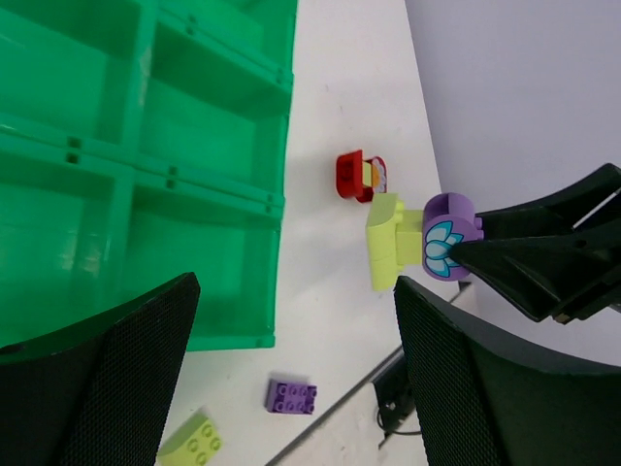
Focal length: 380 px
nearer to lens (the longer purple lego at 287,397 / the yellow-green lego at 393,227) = yellow-green lego
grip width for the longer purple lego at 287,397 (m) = 0.031
